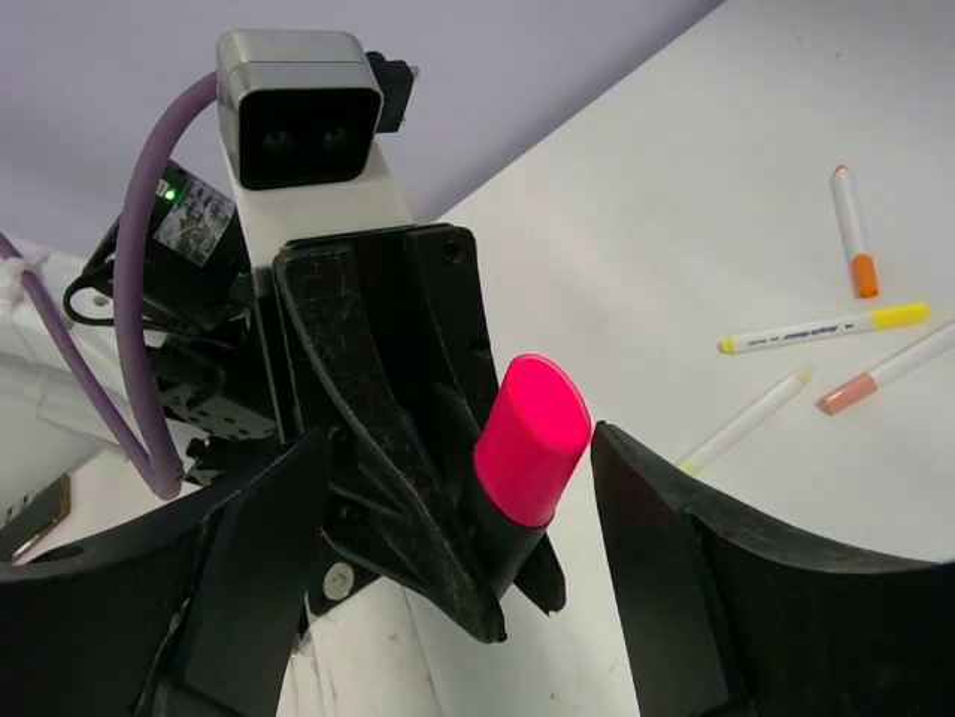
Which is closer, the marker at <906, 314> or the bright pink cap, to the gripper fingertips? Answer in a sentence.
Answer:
It's the bright pink cap.
